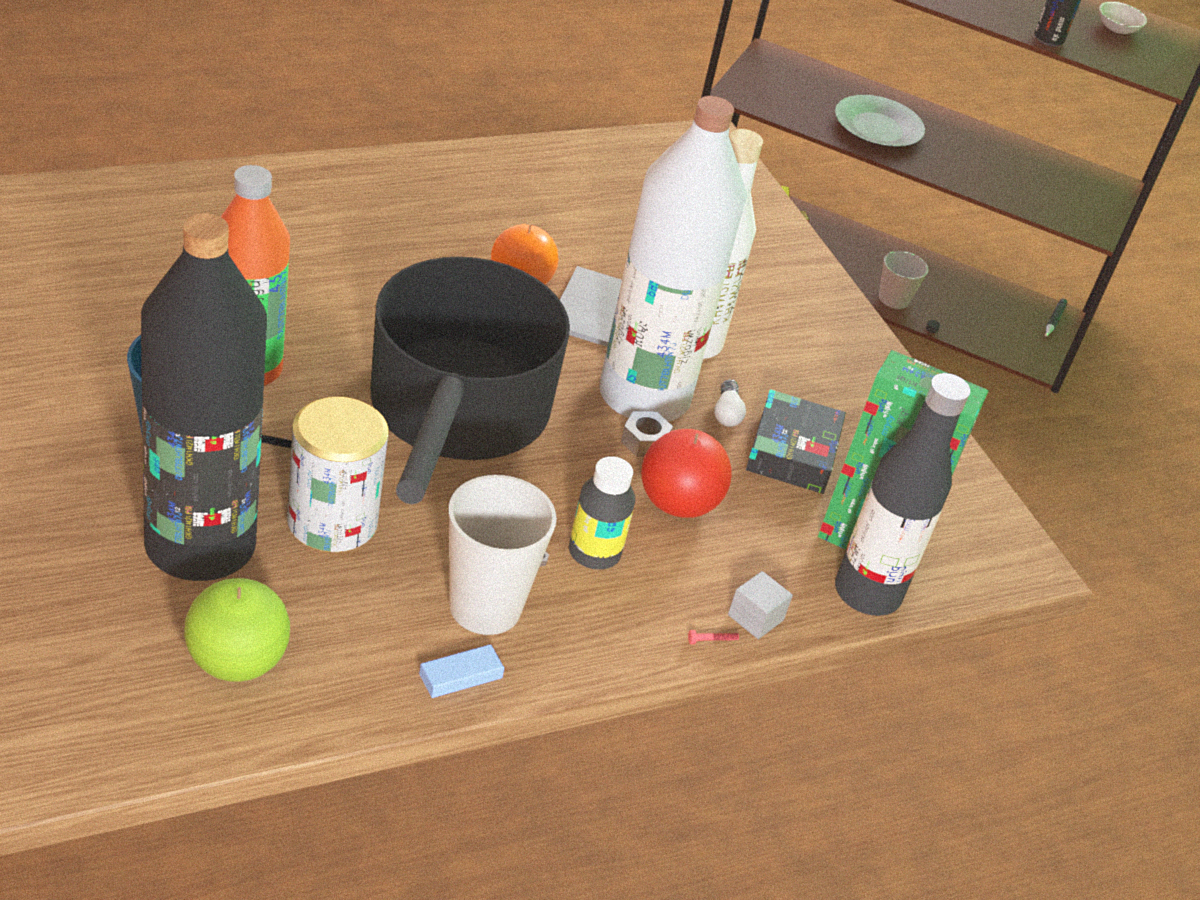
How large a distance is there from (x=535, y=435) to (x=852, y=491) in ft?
0.935

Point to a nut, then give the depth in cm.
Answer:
[641,428], 156.8 cm

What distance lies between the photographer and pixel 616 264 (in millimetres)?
1756

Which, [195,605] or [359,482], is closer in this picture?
[195,605]

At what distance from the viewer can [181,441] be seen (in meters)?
1.256

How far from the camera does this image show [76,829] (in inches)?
47.11

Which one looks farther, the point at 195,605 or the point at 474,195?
the point at 474,195

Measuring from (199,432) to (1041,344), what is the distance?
94.02 inches

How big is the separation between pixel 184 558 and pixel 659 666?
0.381 metres

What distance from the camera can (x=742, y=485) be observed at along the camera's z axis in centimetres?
154.4

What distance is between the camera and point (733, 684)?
4.580ft

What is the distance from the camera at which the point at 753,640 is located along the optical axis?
4.625ft

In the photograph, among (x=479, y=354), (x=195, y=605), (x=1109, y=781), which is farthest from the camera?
(x=1109, y=781)

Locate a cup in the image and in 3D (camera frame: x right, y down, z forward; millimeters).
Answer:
(487,571), at (-85, 92, 1304)

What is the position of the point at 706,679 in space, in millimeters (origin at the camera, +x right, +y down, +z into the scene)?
(85, 183, 1375)

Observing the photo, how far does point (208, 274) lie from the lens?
1.187 meters

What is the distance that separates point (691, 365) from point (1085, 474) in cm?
172.7

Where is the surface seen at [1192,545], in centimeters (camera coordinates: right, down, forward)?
(102.7, 16.6, 299.5)

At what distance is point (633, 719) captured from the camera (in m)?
2.506
